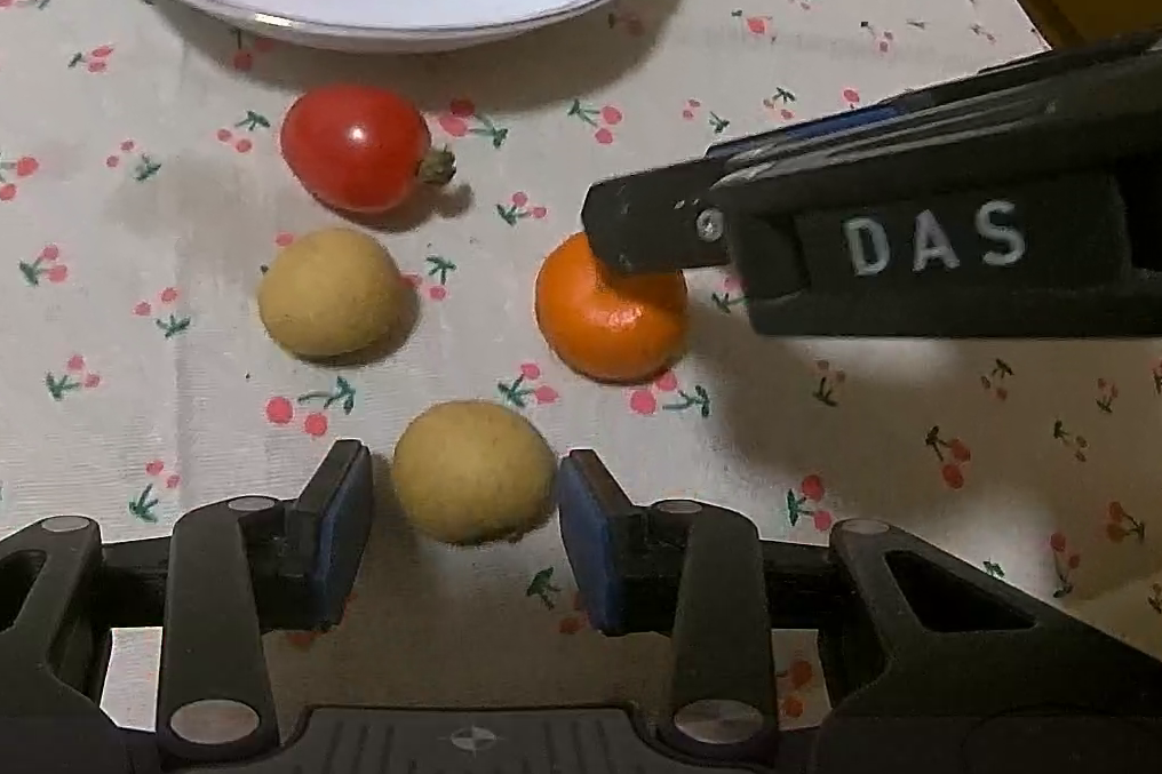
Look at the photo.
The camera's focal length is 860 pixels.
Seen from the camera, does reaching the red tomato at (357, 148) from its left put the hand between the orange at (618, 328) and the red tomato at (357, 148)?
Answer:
no
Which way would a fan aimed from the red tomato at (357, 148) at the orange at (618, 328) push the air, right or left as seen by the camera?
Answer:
right
